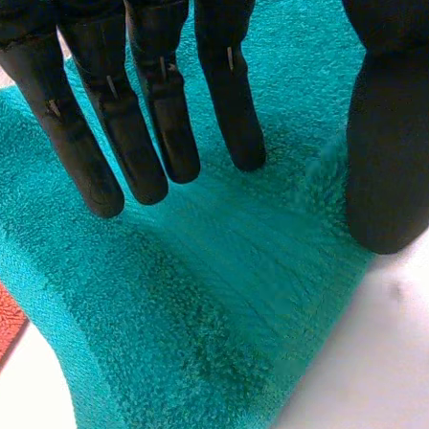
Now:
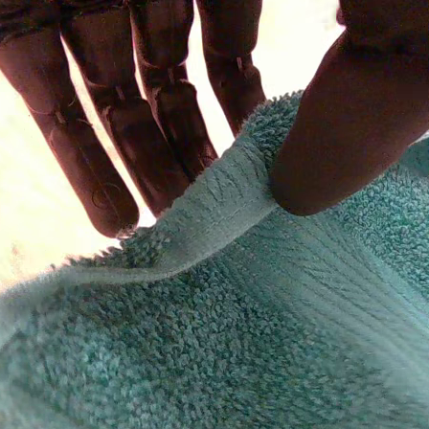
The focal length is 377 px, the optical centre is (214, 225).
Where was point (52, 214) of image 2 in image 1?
out of view
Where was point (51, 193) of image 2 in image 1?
out of view
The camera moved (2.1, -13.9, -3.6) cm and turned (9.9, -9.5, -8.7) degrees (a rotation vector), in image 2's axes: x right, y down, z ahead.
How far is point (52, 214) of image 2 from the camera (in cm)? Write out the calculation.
In image 1: out of view, so can't triangulate
Estimated depth ≈ 61.9 cm
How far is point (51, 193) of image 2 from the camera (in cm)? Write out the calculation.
In image 1: out of view, so can't triangulate
Estimated depth ≈ 61.6 cm
